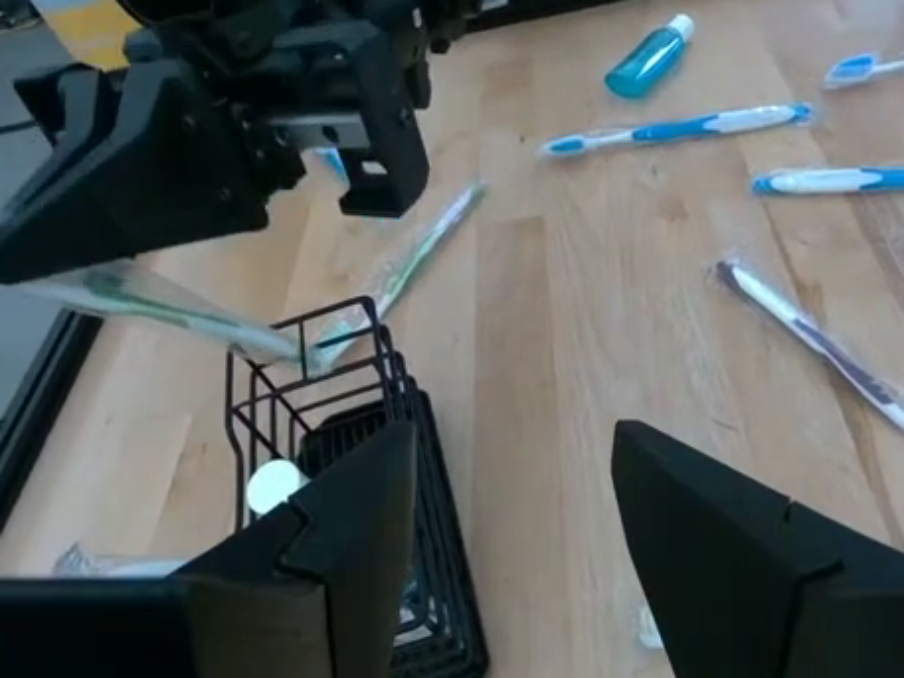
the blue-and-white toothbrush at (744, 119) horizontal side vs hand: right
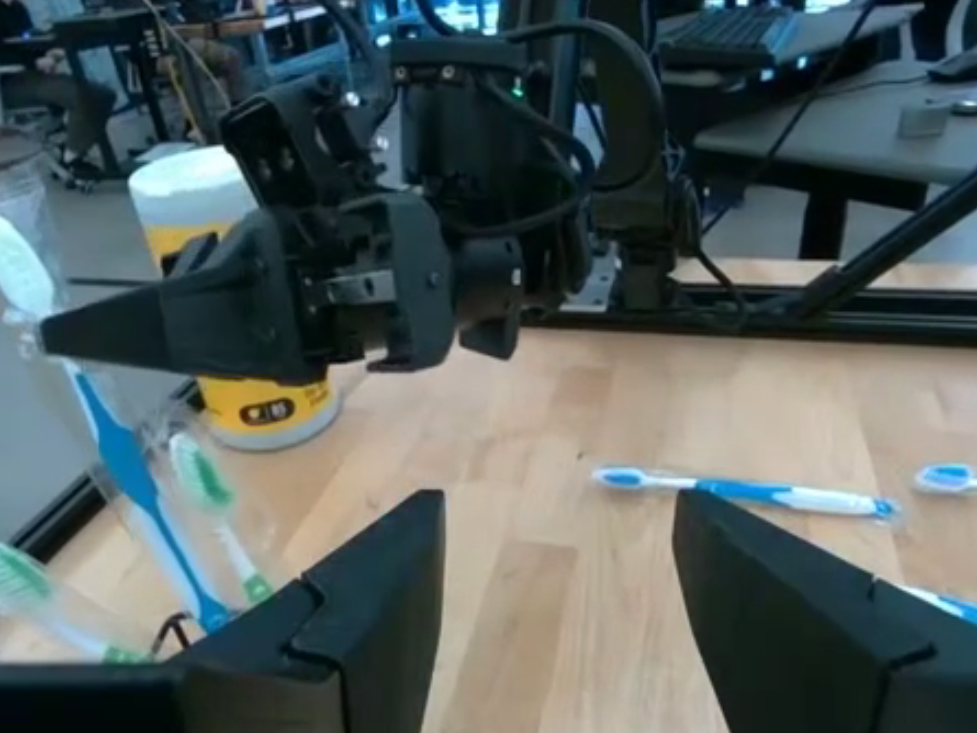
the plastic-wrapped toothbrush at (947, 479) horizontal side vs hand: right
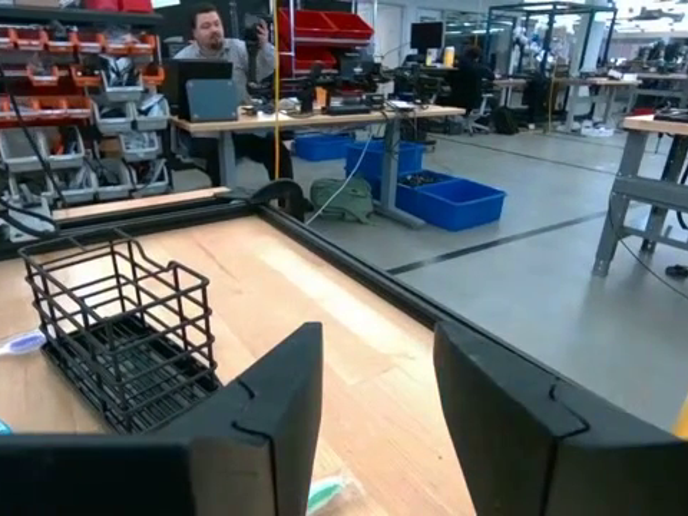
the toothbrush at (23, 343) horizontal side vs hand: left
